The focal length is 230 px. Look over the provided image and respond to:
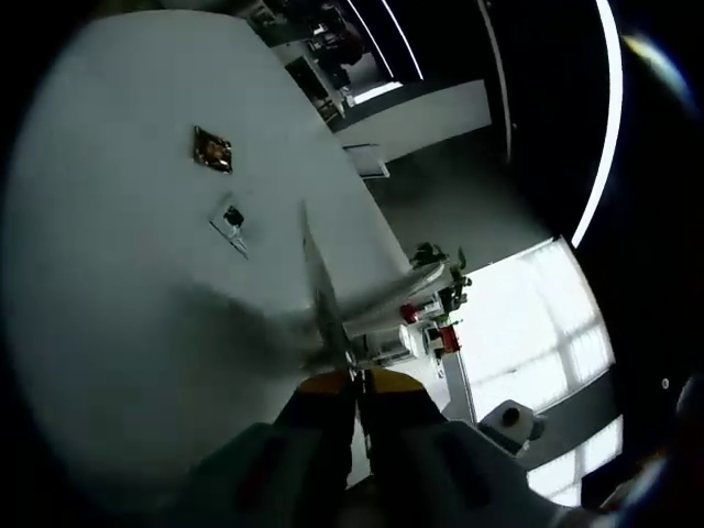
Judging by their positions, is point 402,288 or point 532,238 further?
point 532,238

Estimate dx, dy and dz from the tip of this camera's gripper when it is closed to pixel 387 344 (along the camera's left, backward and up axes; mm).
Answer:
(-34, -101, -33)

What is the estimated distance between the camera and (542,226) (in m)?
2.210

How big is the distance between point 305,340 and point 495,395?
245.6cm

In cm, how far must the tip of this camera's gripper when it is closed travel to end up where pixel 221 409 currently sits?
12.1

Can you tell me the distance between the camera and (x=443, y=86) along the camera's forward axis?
83.49 inches

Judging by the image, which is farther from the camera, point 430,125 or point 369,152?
point 430,125

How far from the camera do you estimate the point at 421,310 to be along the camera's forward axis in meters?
0.275

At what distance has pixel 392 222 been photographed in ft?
10.432

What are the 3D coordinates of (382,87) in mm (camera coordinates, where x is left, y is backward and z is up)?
(-618, -4415, 4236)

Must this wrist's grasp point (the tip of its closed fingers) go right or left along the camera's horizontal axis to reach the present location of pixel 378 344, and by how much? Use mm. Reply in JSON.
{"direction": "right", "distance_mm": 25}

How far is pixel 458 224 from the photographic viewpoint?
2.749 metres

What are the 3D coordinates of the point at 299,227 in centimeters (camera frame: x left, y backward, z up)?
(9.4, -37.3, 5.9)

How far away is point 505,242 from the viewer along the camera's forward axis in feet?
7.819

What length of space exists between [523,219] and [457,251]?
1.029 metres

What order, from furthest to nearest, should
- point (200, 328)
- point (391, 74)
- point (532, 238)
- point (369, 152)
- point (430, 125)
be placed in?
point (391, 74)
point (430, 125)
point (532, 238)
point (369, 152)
point (200, 328)

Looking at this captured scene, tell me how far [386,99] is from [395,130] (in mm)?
460

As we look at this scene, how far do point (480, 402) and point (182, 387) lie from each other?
2.579 m

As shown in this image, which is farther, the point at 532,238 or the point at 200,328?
the point at 532,238

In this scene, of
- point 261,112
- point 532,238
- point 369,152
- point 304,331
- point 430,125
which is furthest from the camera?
point 430,125

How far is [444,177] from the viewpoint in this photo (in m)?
3.102

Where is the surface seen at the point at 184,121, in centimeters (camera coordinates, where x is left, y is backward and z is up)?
(20.5, -17.9, 16.8)

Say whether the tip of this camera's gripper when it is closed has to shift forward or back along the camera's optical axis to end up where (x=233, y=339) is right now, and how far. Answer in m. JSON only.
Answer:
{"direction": "forward", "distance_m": 0.052}

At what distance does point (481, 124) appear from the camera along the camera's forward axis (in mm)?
2486

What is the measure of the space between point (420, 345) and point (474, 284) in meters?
1.754

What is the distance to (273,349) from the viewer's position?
8.54 inches

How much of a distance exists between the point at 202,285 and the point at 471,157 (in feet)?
12.490
